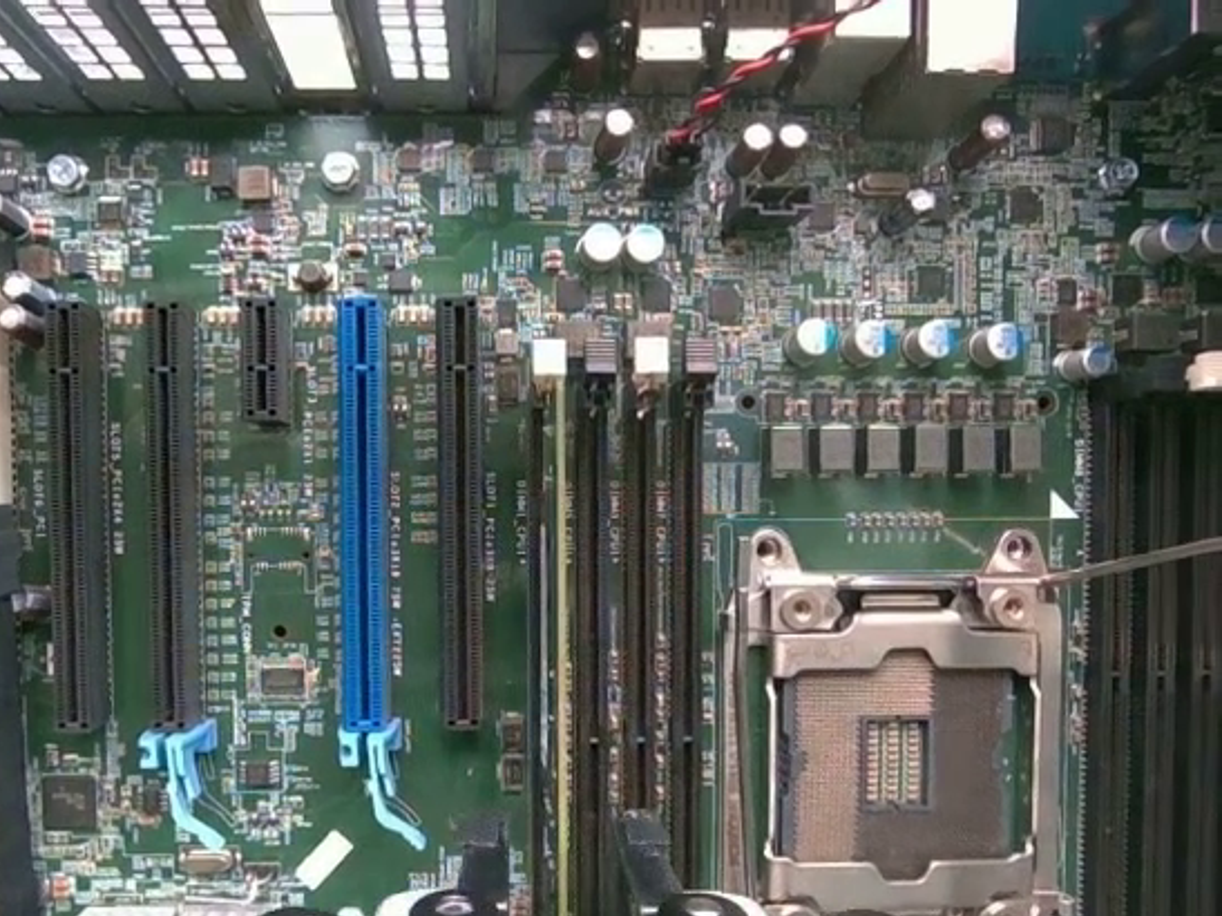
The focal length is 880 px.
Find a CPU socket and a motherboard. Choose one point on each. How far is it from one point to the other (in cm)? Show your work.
CPU socket: pixel (905, 691), depth: about 19.2 cm
Motherboard: pixel (470, 479), depth: about 18.9 cm
Offset across the image: about 10.6 cm
Depth offset = 19.2 - 18.9 = 0.3 cm
Straight-line distance = sqrt(offset across the image^2 + depth offset^2) = sqrt(10.6^2 + 0.3^2) = 10.6 cm
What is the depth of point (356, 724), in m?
0.18
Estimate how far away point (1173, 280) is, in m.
0.19
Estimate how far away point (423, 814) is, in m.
0.19
